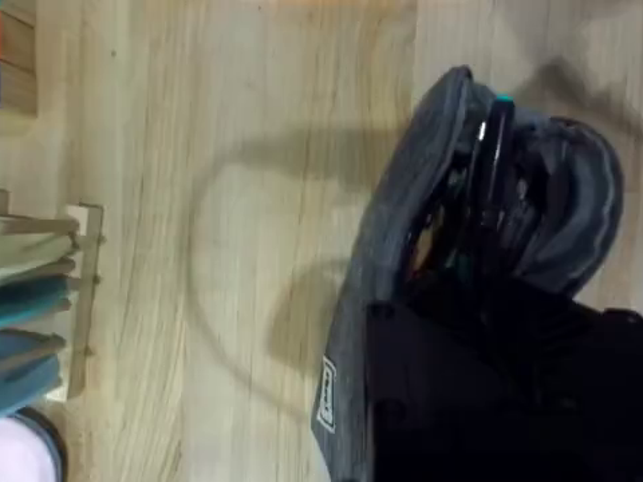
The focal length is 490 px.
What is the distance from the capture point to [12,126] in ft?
1.107

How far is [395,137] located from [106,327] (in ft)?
0.738

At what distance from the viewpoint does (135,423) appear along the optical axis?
0.330 meters

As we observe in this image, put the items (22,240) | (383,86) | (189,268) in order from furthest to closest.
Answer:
(189,268) > (383,86) > (22,240)

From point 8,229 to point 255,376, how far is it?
161mm

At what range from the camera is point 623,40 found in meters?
0.273

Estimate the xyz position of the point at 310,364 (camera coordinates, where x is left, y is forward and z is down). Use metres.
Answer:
(0.007, 0.308, 0.078)

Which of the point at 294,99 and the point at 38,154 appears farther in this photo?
the point at 38,154

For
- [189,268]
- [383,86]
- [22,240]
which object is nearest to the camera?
[22,240]

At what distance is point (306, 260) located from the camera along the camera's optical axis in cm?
30.8

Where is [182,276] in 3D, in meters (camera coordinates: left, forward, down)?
(0.089, 0.322, 0.023)

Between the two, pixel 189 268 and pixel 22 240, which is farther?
pixel 189 268

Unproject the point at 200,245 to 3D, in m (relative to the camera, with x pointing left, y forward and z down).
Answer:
(0.077, 0.319, 0.003)

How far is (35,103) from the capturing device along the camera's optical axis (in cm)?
33.3

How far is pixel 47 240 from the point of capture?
281 millimetres

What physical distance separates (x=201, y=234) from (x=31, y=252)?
92mm

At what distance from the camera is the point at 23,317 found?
259 mm

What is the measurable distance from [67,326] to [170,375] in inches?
2.79

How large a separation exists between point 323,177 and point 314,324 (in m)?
0.092

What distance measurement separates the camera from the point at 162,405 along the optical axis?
327 mm

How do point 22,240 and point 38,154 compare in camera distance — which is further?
point 38,154

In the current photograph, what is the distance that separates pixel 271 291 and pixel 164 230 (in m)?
0.080

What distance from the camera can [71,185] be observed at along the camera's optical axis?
13.08 inches
